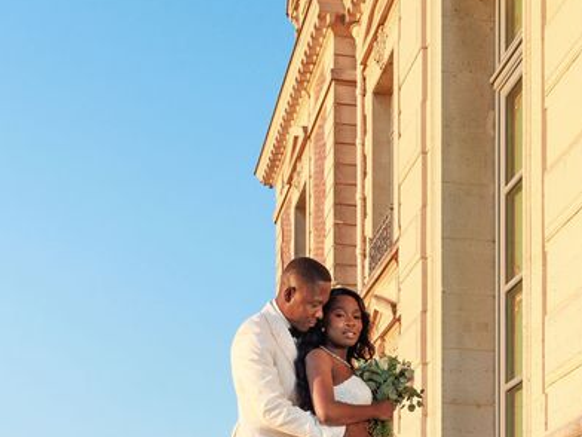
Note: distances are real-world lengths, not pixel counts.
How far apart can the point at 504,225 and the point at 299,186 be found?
1237 centimetres

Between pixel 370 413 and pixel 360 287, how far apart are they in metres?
12.3

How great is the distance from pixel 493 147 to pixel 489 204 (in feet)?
1.68

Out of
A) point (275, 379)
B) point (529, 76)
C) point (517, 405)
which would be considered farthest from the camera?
point (517, 405)

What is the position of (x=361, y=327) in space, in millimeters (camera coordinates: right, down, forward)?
(315, 488, 6723)

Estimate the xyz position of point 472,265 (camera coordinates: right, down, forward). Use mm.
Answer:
(1549, 398, 12794)

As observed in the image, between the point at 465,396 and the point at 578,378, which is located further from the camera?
the point at 465,396

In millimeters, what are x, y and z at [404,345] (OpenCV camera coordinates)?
(1053, 1177, 13923)

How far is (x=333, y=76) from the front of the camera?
20.2 metres

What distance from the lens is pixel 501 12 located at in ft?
42.3

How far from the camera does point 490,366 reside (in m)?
12.6

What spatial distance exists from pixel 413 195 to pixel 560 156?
493 cm

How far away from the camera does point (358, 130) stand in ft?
62.7

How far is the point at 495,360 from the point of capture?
12639mm

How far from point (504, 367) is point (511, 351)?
0.16 metres

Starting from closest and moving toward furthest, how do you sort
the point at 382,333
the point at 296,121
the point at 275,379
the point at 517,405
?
the point at 275,379 → the point at 517,405 → the point at 382,333 → the point at 296,121

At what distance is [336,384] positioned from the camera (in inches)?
260

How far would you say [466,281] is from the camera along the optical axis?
12.8 m

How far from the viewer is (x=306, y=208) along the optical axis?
24.9 m

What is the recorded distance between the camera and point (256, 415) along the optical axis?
6450 mm

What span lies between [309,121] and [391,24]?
6621 millimetres

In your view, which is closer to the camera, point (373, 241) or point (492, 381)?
point (492, 381)

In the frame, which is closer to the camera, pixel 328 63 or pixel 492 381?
pixel 492 381
